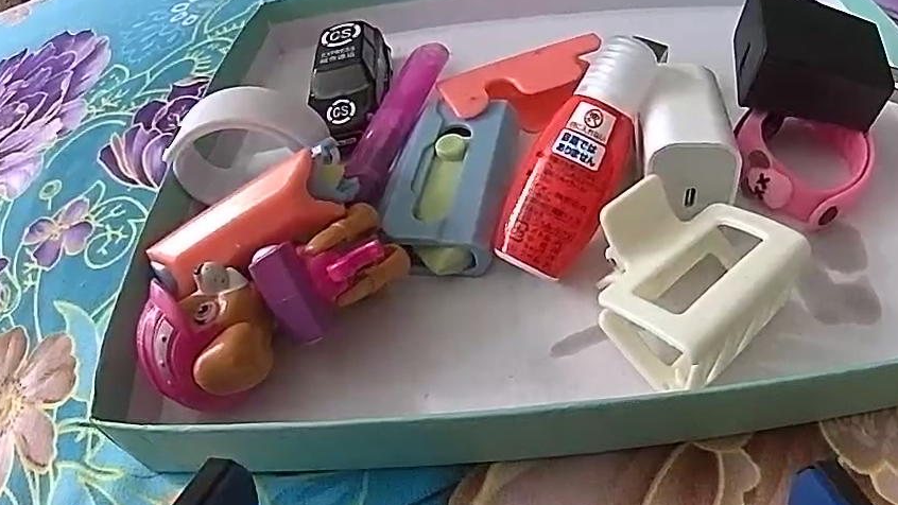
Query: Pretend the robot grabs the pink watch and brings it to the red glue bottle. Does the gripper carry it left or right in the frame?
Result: left
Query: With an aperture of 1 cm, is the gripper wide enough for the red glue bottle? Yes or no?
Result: no
